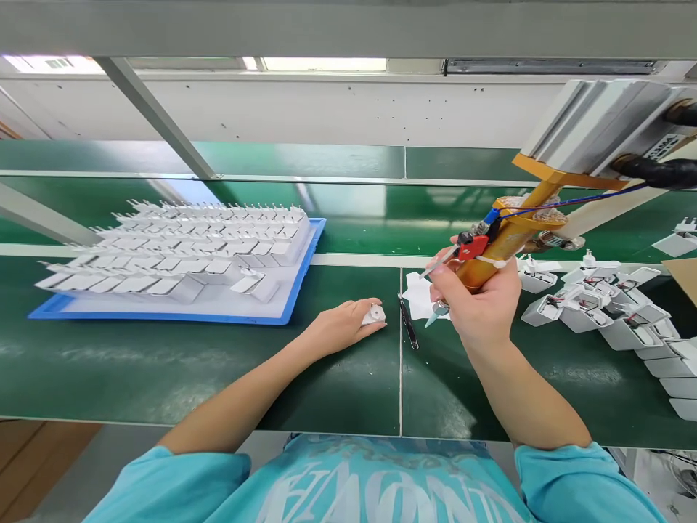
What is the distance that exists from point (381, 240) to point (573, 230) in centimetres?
44.2

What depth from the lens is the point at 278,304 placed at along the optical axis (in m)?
0.43

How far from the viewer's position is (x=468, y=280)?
175mm

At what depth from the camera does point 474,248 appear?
14.0 cm

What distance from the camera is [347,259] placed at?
51.9cm

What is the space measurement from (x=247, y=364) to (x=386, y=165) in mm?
887

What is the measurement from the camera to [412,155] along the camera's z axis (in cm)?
87.2

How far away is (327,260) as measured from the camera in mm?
518

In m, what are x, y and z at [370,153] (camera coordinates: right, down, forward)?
(0.091, -0.581, 0.920)

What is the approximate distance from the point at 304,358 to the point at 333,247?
0.34 m

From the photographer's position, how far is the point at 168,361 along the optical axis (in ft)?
1.41

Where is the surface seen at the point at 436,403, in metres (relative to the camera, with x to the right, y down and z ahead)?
(0.123, 0.263, 0.304)

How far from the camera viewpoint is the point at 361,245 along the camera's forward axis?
1.838 feet

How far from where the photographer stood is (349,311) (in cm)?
35.4

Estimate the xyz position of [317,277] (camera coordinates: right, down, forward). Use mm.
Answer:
(-65, 46, 511)

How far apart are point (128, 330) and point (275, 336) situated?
24.6 cm
